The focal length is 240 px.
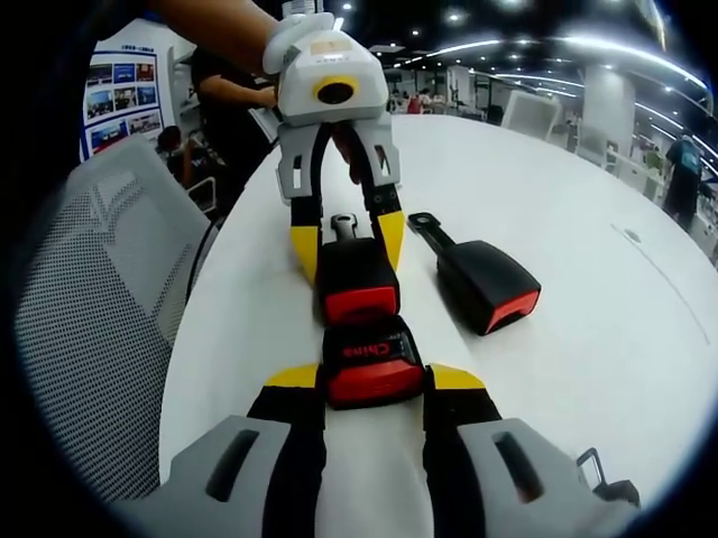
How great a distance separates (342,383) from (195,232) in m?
0.28

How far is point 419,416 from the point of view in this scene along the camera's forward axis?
0.11 m

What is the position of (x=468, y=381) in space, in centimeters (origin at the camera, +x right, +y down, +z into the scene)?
(4.4, 5.0, 8.6)

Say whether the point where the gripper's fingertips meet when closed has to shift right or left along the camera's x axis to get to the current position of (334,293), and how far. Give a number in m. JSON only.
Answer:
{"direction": "left", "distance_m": 0.023}

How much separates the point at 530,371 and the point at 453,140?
70.7cm

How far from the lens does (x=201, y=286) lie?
0.21 metres

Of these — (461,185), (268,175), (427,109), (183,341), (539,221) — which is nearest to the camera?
(183,341)

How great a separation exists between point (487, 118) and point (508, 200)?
5.12m

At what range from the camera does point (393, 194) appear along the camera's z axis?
183 mm

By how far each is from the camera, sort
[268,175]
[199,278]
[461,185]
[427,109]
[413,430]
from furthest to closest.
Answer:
[427,109], [268,175], [461,185], [199,278], [413,430]

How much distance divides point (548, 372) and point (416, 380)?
9.7cm

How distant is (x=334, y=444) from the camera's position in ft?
0.33

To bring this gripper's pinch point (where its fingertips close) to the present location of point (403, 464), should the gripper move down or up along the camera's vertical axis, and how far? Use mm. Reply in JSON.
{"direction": "down", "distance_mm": 40}

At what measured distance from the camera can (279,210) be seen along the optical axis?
325 mm

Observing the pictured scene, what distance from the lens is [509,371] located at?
0.392 feet

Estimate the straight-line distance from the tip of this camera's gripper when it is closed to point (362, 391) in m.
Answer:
0.02

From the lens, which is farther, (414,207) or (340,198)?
(340,198)

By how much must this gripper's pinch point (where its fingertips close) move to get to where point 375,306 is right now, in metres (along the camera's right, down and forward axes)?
(0.002, -0.036, 0.022)

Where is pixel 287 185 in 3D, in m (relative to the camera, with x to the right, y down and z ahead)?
(-0.059, -0.062, 0.169)

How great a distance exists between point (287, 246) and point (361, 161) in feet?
0.41

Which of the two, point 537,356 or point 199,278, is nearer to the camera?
point 537,356

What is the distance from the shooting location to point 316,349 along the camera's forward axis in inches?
5.88

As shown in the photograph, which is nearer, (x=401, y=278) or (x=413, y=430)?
(x=413, y=430)

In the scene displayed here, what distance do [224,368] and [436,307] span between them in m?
0.16

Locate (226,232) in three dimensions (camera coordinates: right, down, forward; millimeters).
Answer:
(-198, -47, 294)

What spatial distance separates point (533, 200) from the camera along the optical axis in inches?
11.92

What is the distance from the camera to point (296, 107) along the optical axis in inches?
4.81
